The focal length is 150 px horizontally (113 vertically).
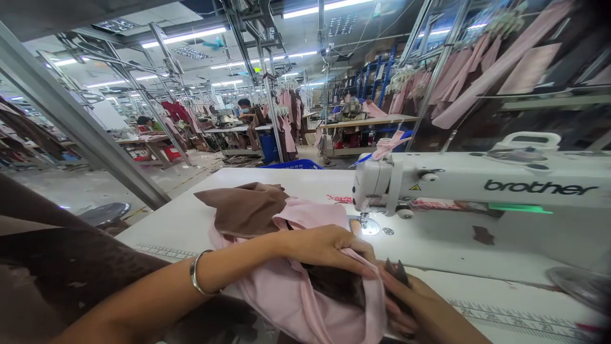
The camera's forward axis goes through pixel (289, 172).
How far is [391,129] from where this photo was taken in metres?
1.792

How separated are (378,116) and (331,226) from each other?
2.150 metres

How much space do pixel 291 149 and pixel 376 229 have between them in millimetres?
2045

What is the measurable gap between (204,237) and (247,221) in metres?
0.182

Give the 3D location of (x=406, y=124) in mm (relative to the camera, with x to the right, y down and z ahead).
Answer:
(1365, -753, 1757)

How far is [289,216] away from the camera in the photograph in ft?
0.910

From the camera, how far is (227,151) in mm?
2595

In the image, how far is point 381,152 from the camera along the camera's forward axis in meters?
0.227

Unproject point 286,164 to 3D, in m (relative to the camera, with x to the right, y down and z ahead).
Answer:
(-0.036, -0.130, 1.781)

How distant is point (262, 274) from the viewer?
233mm

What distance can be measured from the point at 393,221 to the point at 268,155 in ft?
7.233

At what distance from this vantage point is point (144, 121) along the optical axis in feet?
8.222

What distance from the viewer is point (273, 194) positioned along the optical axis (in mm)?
376

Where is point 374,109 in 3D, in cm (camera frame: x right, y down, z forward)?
(101.4, -100.6, 179.3)

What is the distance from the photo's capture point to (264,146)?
89.30 inches

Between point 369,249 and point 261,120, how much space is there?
228.2cm

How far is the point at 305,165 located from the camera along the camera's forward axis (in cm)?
174.8
